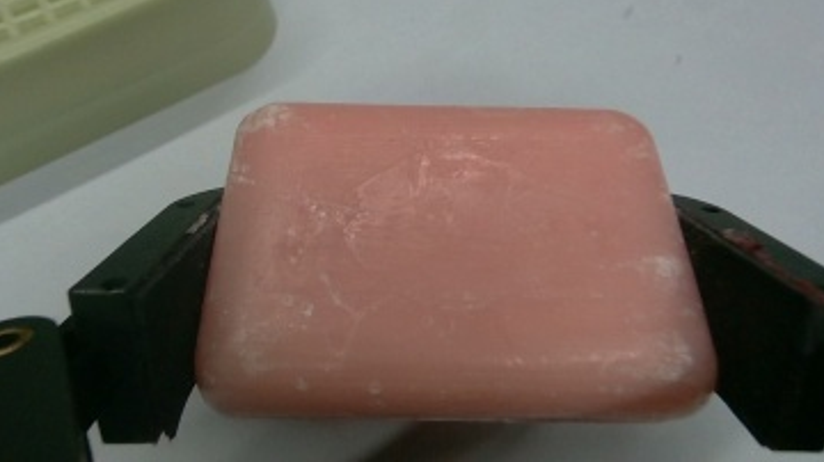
(1) Is the pink soap bar on the right-hand or left-hand side of the soap dish at (x=83, y=14) in this picture?
(A) right
(B) left
Solution: (A) right
(2) Is the width of the pink soap bar too great for fingers that open to 2.5 cm?
(A) Yes
(B) No
Solution: (A) Yes
(3) Tell me if the soap dish at (x=83, y=14) is up or down from the pink soap bar in this photo.
(A) down
(B) up
Solution: (B) up
(4) From where the camera sits, is the soap dish at (x=83, y=14) closer or farther than the pink soap bar?
(A) farther
(B) closer
Solution: (A) farther
